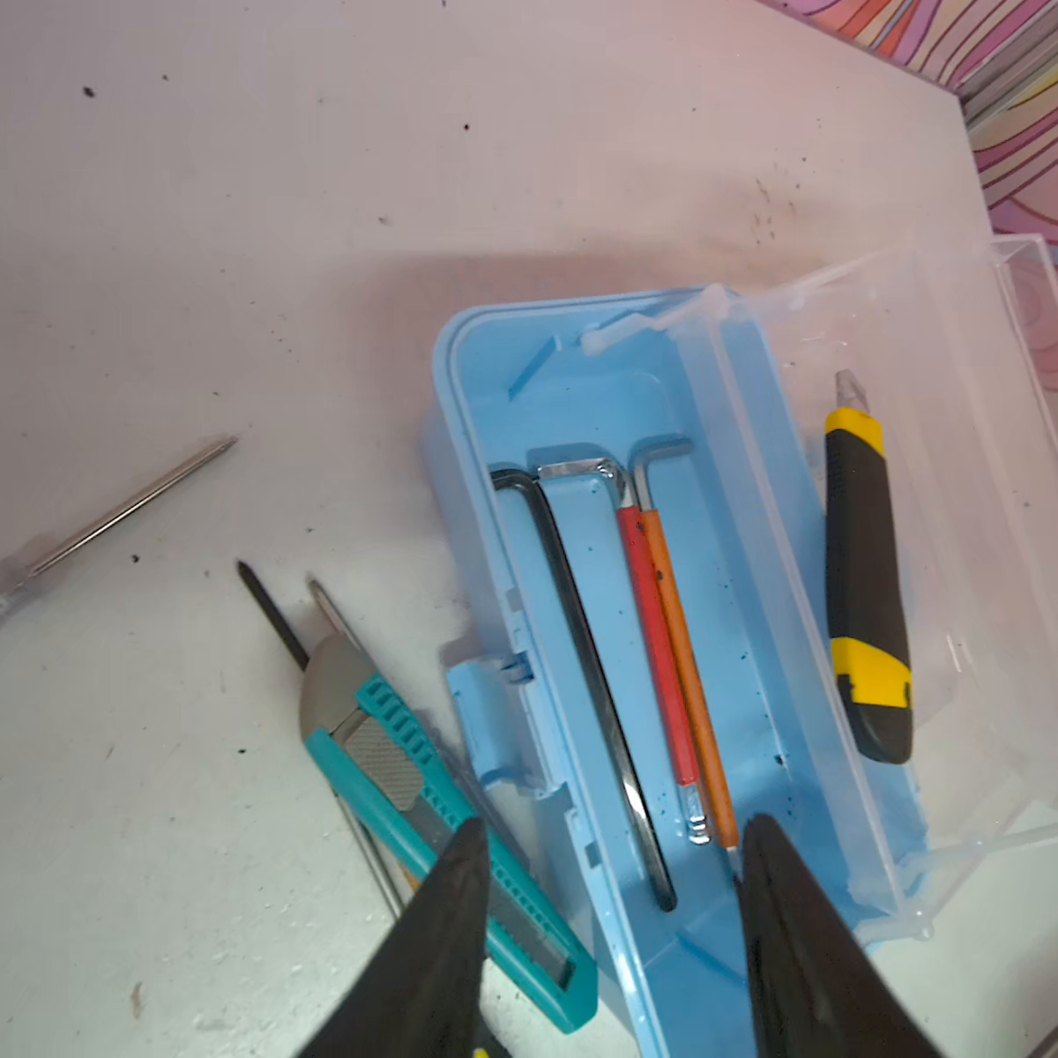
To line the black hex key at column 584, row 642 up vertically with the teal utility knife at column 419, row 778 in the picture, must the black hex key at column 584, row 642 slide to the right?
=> no
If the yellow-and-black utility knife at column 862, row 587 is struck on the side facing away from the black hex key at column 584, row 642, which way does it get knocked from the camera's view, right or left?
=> left
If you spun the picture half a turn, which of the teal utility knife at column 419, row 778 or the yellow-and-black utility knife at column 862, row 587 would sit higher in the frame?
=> the teal utility knife
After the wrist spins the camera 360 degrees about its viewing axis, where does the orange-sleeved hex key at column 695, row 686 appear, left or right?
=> right
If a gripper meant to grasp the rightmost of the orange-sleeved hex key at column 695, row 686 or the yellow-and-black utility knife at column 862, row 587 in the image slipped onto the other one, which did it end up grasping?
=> the orange-sleeved hex key
